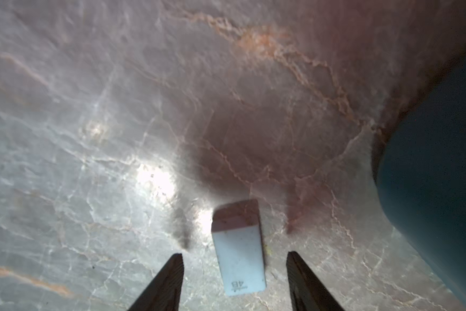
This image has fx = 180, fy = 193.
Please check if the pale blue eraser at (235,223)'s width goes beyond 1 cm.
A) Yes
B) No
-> A) Yes
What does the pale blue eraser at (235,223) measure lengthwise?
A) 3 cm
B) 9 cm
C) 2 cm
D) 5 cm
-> D) 5 cm
